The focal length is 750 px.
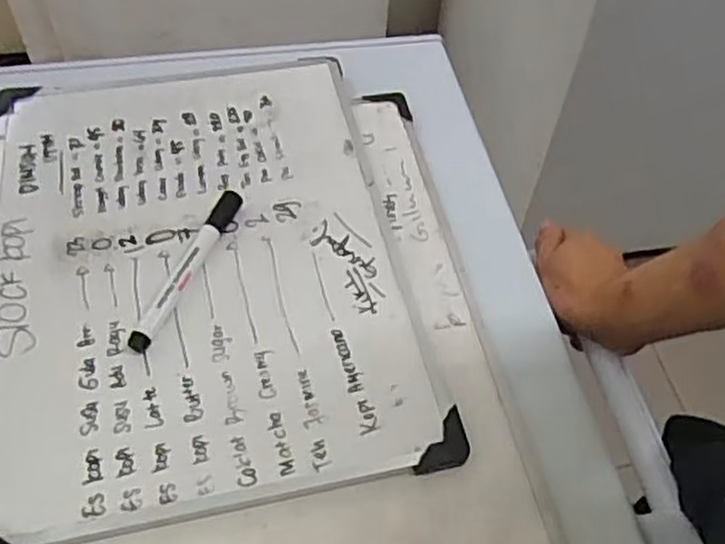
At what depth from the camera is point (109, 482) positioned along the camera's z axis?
0.464 m

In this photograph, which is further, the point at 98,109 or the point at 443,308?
the point at 98,109

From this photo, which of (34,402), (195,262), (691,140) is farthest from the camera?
(691,140)

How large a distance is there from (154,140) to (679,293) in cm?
43.1

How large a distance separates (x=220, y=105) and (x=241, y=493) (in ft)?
1.149

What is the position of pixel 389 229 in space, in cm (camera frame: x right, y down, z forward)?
(2.2, -3.4, 59.9)

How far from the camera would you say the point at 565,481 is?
486 millimetres

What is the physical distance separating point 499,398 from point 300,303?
0.510ft

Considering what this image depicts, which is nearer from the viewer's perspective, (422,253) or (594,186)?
(422,253)

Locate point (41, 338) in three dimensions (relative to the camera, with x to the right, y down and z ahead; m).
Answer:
(-0.222, 0.046, 0.520)

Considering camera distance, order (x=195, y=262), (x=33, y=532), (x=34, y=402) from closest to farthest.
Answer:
(x=33, y=532) → (x=34, y=402) → (x=195, y=262)

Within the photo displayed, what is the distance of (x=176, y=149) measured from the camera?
2.084 ft

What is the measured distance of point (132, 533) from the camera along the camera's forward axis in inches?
17.63

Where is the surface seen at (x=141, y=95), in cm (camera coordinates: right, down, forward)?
(-20.0, -16.0, 67.2)

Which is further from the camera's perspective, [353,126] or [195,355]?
[353,126]

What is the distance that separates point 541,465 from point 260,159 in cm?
33.0

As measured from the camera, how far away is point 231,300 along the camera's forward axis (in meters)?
0.544

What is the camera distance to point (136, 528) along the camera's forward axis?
0.449 metres

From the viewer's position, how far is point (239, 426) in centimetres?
49.0

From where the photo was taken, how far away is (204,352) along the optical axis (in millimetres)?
521

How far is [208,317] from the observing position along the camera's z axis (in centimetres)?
53.5

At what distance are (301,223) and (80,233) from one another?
0.169 meters

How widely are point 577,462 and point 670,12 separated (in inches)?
32.67
